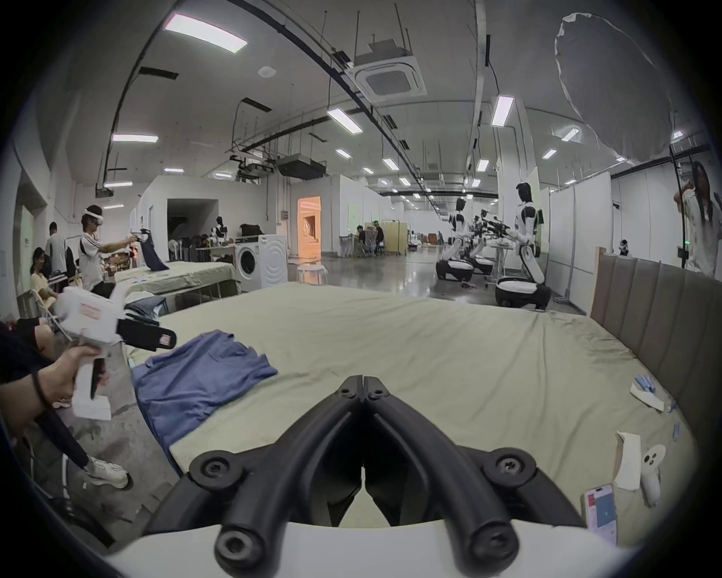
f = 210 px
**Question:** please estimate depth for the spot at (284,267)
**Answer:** roughly 3.19m

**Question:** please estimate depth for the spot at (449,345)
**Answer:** roughly 0.60m

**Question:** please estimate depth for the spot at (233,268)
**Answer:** roughly 1.92m

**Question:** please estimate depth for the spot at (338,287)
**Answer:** roughly 1.32m

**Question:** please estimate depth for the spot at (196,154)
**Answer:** roughly 5.20m

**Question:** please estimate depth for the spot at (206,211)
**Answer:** roughly 5.93m

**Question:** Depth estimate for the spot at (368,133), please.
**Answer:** roughly 6.46m

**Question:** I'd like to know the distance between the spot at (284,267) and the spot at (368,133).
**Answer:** roughly 6.44m

